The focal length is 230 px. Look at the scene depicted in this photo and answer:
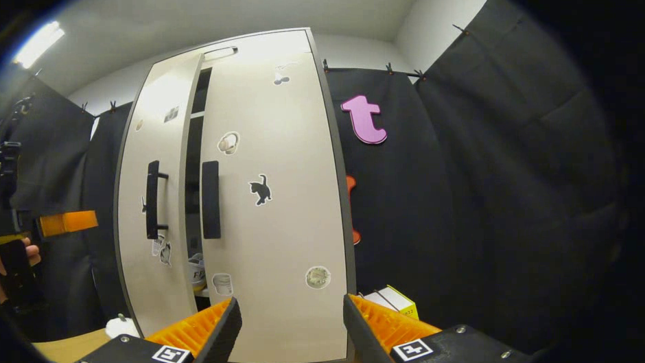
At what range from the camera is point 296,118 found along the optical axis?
0.430 metres

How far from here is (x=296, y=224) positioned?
377 millimetres

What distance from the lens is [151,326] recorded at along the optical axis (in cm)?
26.5

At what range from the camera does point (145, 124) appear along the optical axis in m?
0.396

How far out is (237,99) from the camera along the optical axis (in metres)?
0.441

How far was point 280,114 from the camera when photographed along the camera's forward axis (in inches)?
16.99

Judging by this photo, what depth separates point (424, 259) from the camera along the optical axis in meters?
0.764

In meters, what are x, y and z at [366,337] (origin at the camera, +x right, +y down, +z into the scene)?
(0.027, 0.088, 0.083)

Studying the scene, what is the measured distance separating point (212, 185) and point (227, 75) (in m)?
0.352

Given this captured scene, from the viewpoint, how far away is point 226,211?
373 mm

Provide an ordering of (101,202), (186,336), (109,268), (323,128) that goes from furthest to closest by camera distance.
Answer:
(101,202), (109,268), (323,128), (186,336)

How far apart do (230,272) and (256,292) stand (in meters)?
0.065

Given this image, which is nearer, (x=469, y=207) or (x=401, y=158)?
(x=469, y=207)

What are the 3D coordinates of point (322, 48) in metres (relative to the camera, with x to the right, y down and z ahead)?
(0.065, -1.417, 1.699)

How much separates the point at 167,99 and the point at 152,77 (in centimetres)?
21.2

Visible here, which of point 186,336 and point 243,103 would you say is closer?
point 186,336

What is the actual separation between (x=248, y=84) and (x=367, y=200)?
2.070 ft
